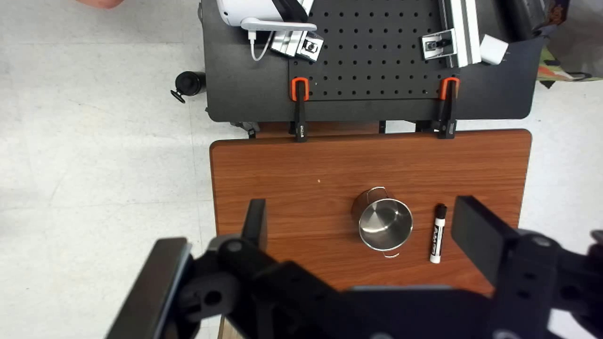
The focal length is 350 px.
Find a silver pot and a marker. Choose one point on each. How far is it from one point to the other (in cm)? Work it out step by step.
Silver pot: pixel (386, 225), depth ≈ 66.7 cm
Marker: pixel (437, 235), depth ≈ 69.2 cm
Gap in the image plane ≈ 11.2 cm
Depth gap = 69.2 − 66.7 = 2.5 cm
Total distance = √(gap in the image plane² + depth gap²) = √(11.2² + 2.5²) = 11.5 cm
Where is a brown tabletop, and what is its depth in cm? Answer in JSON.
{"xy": [292, 174], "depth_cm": 64.1}
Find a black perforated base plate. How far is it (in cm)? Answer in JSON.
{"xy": [367, 52], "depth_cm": 60.1}
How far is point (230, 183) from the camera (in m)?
0.631
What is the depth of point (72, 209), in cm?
138.3
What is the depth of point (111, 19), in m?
1.215
